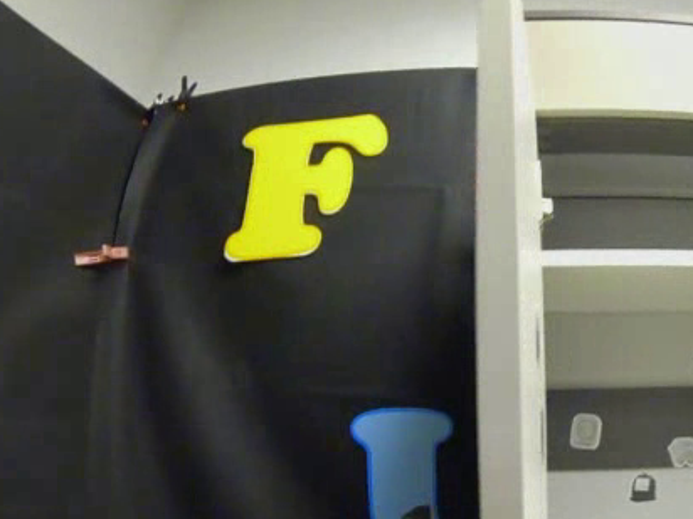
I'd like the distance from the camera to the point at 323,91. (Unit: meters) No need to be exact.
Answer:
0.97
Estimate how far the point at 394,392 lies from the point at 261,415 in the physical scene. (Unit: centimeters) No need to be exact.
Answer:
22
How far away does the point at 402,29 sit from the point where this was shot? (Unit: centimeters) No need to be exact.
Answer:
106
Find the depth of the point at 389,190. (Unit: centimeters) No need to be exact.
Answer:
85
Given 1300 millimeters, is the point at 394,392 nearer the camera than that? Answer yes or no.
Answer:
Yes
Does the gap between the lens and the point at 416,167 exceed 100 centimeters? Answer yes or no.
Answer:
No
